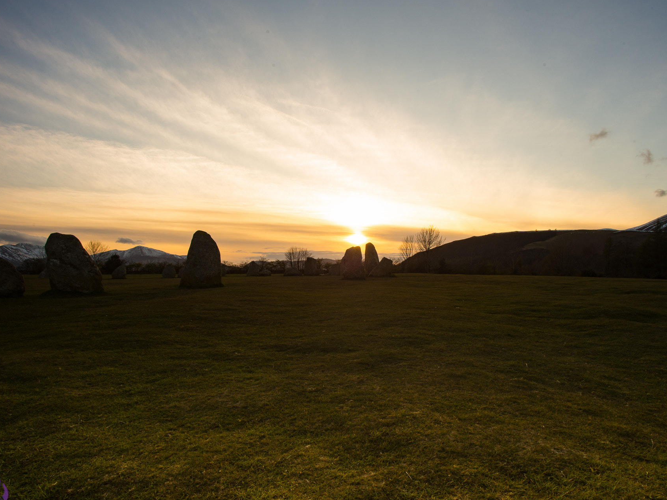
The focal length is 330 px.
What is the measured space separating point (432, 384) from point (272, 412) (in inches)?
97.3

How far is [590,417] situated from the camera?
161 inches

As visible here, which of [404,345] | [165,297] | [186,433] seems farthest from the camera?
[165,297]

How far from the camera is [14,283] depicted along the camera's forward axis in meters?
13.4

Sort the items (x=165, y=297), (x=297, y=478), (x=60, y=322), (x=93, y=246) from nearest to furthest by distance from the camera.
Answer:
1. (x=297, y=478)
2. (x=60, y=322)
3. (x=165, y=297)
4. (x=93, y=246)

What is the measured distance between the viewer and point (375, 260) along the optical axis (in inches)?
1201

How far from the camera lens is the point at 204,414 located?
426cm

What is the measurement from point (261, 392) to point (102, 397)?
216cm

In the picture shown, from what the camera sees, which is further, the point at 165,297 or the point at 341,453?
the point at 165,297

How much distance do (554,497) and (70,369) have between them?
7019 mm

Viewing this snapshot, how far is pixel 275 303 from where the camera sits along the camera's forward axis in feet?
42.5

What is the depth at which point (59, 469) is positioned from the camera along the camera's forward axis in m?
3.14

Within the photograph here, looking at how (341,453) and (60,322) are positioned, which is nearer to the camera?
(341,453)

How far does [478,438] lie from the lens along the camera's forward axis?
11.6 ft

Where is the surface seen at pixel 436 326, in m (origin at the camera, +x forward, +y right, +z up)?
(9.06, 2.85, -2.13)

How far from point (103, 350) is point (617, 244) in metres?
94.8

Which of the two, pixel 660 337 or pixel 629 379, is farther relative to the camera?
pixel 660 337

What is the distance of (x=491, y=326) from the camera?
9.18 metres

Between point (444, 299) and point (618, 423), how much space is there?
11.0 metres

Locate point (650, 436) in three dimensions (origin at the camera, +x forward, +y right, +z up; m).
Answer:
(3.63, 3.60, -2.12)

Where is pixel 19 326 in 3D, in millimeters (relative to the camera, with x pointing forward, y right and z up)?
(9049, -8146, -2031)

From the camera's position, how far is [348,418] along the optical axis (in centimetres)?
406

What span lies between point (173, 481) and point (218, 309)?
8.58 metres
